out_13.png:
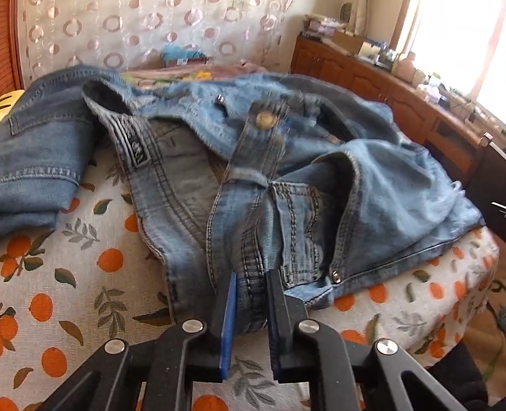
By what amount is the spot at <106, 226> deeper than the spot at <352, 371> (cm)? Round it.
11cm.

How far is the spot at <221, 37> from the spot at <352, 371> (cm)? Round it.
210cm.

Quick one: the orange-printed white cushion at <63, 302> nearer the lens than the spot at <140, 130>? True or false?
True.

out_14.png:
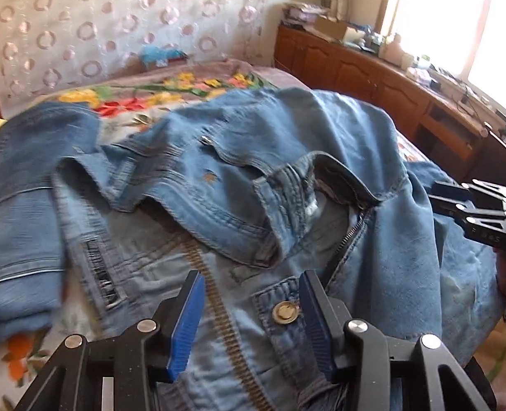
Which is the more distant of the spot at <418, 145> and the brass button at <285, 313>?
The spot at <418, 145>.

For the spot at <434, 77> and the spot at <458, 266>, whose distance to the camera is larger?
The spot at <434, 77>.

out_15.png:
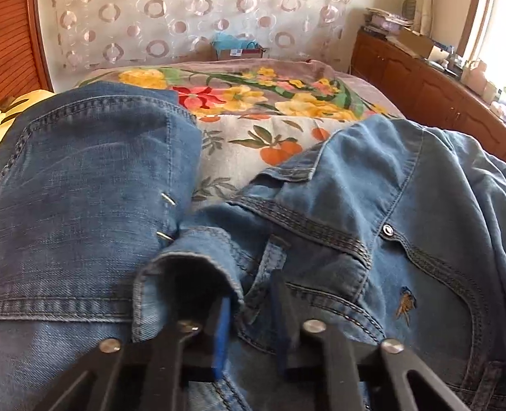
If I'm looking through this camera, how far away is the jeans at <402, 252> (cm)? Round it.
14cm.

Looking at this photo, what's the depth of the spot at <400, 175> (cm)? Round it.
18cm.

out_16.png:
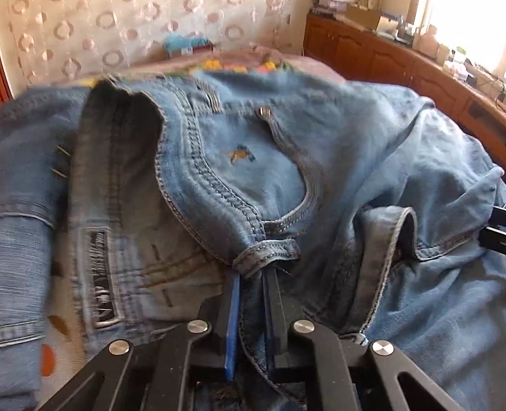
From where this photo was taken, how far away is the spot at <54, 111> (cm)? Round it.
15cm.

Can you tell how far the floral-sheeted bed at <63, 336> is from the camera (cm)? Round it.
10cm.

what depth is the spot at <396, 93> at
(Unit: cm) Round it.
29cm.

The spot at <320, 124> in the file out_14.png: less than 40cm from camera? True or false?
True.

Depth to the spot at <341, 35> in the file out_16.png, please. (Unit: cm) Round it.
139cm.

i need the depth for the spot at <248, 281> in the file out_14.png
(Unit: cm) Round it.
18cm.

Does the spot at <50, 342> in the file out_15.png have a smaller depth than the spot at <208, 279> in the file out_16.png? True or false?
True.

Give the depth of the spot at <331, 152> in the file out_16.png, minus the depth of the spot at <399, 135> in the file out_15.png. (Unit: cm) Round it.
-5cm.

